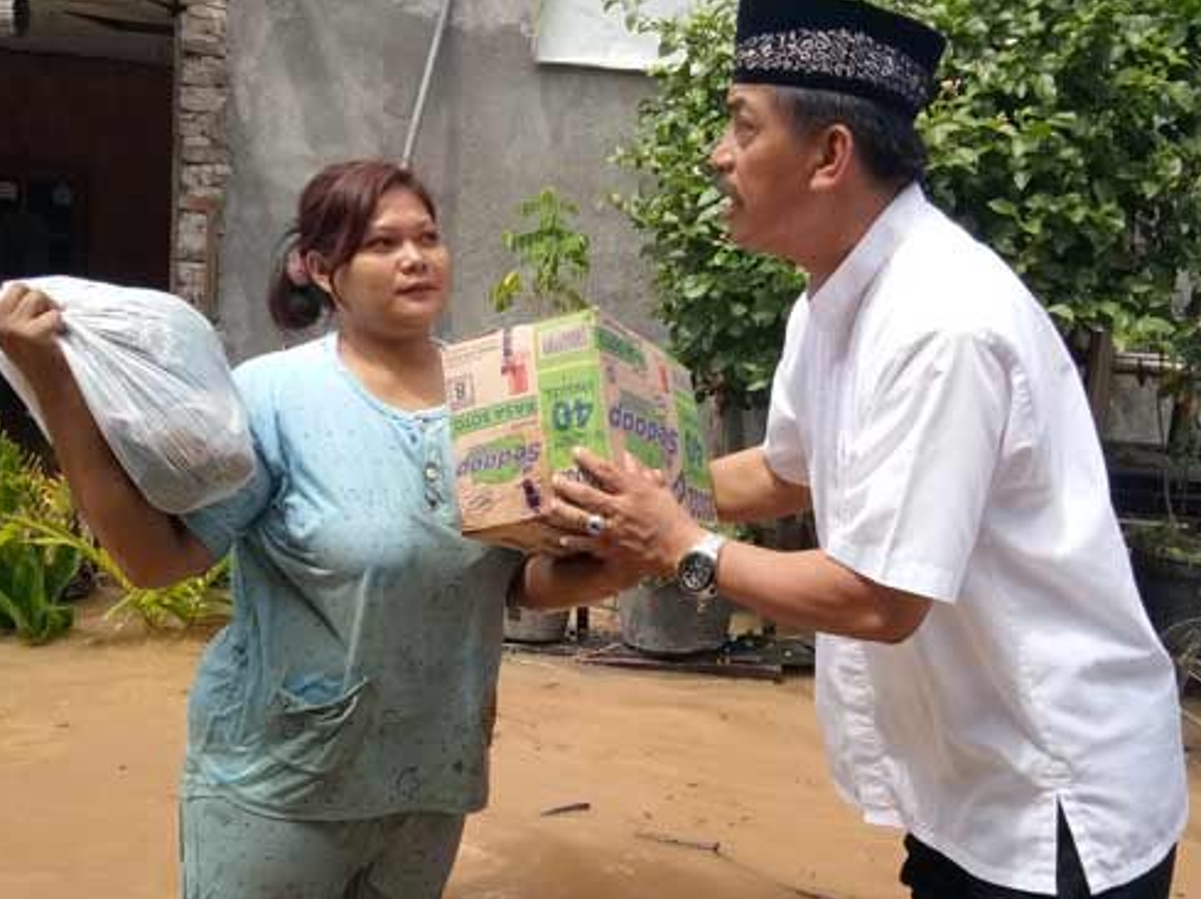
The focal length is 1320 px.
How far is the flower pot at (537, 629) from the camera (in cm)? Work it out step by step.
Opposite edges: (503, 626), (568, 628)
True size: about 26.4 cm
Apparent size = sqrt((568 - 503)^2 + (628 - 626)^2) = 65 px
Distance from the camera = focal length * true size / apparent size = 1320 * 26.4 / 65 = 536.1 cm
